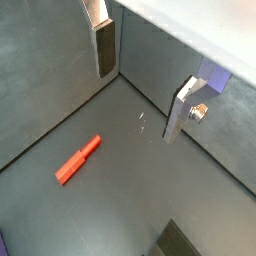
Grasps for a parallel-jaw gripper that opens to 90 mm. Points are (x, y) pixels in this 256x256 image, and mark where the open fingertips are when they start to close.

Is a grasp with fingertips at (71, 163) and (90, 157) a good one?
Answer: No

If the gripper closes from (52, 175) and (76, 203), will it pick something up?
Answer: No

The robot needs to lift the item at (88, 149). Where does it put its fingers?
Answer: [[73, 151], [90, 168]]

